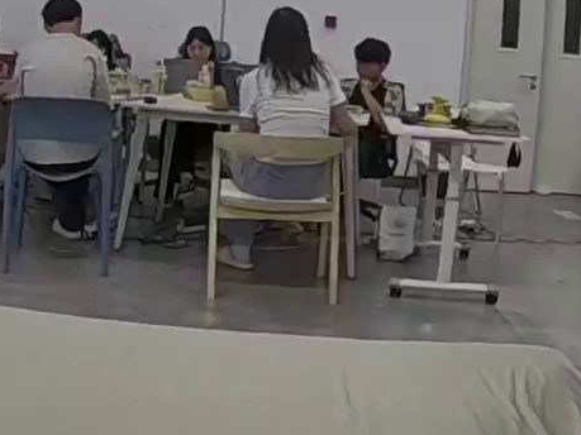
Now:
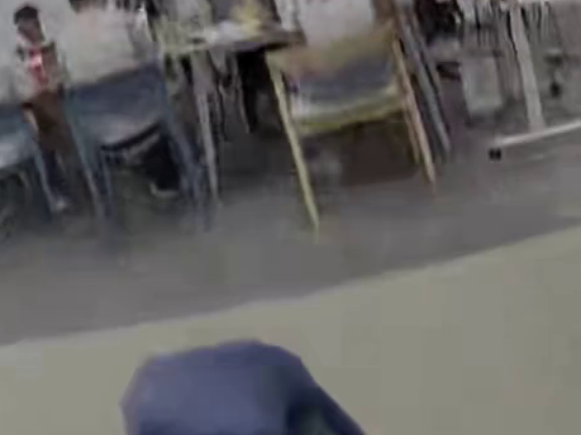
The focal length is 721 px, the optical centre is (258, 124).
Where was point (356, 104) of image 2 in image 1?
[285, 203]
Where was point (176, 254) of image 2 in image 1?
[65, 289]
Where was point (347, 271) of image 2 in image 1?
hidden
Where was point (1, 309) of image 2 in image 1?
out of view
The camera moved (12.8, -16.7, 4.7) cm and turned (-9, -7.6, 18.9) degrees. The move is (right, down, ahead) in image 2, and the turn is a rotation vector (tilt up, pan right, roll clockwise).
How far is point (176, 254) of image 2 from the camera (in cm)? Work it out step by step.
Same point in image 1: (65, 289)
Lens distortion: too large to triangulate
Depth by eye ≈ 312.7 cm
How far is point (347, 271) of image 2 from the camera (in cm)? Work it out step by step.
Same point in image 1: hidden, so can't triangulate
Depth by eye ≈ 253.1 cm
